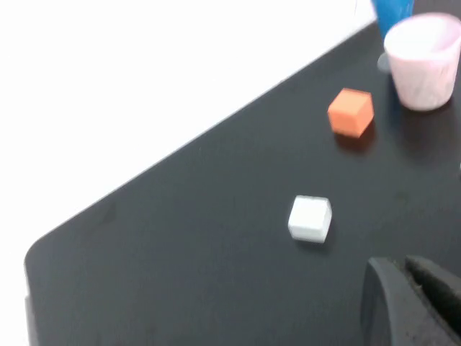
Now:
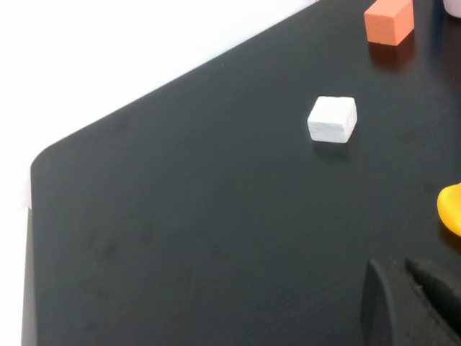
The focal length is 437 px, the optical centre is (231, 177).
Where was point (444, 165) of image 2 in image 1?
hidden
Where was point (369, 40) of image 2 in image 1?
[334, 131]
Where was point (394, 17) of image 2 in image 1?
[355, 115]
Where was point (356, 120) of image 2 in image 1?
[331, 216]
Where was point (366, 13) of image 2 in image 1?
[330, 110]
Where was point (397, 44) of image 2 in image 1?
[359, 136]
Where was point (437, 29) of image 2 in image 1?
[394, 121]
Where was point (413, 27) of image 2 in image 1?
[372, 117]
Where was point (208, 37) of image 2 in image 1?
[186, 123]
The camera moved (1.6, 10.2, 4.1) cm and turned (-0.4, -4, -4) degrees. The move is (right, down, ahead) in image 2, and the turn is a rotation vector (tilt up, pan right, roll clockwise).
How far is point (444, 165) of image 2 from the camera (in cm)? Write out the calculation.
Same point in image 1: hidden, so can't triangulate
Depth ≈ 35.0 cm
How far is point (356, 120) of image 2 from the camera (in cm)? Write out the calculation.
Same point in image 1: (331, 216)
Lens distortion: small
With the camera's turn undone = (331, 216) rotated by (0.4, 4, 4) degrees = (361, 222)
Disparity in y = 222 - 120 = 102 px
Pixels from centre = 222 - 177 = 45 px
Depth = (focal length * move down - pixels from centre * move ahead) / disparity = (437 * 10.2 - 45 * 4.1) / 102 = (4457.4 - 184.5) / 102 = 4272.9 / 102 = 41.9 cm
